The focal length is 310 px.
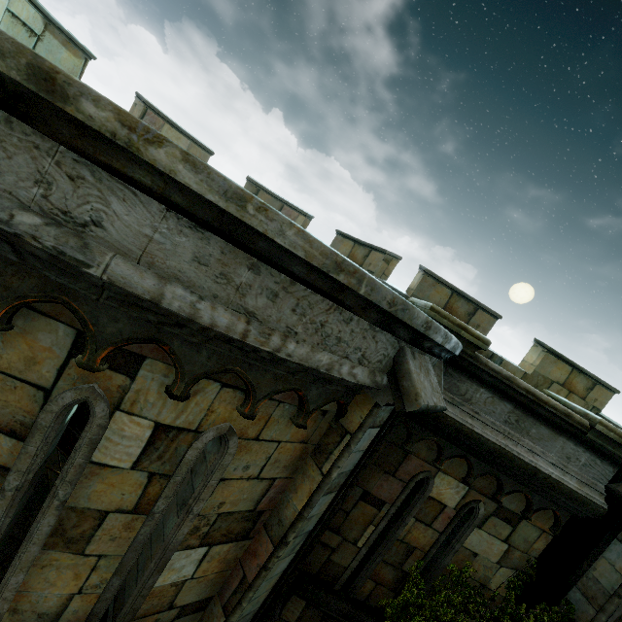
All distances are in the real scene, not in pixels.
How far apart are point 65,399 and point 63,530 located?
116 cm

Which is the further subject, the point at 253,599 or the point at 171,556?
the point at 253,599

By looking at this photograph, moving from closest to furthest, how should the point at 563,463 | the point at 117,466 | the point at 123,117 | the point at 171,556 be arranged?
the point at 123,117, the point at 117,466, the point at 171,556, the point at 563,463

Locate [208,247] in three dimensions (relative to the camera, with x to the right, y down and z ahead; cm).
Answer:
(-60, -37, 183)

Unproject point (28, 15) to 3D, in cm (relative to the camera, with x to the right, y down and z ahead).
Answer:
(-501, -525, 552)

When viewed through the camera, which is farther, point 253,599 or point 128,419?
point 253,599

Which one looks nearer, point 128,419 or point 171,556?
point 128,419

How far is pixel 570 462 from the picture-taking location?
4.75 m

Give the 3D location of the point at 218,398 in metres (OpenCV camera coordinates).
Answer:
(-0.73, 0.69, 2.45)

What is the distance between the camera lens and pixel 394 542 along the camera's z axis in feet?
16.4

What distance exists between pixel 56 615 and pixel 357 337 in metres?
3.41

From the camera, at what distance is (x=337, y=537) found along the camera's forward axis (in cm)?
503

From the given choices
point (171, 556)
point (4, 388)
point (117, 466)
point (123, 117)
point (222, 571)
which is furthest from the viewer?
point (222, 571)

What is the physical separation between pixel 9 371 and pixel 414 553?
595 cm

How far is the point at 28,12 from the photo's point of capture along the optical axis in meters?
5.50

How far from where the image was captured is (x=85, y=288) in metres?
1.87

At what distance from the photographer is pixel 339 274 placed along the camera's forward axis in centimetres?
201

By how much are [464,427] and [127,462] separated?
415cm

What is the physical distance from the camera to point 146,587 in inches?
111

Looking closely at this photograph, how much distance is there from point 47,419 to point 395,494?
4738mm

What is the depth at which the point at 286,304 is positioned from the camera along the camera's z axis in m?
2.11

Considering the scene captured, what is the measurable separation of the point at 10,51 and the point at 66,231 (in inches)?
29.8

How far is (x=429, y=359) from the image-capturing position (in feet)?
11.5
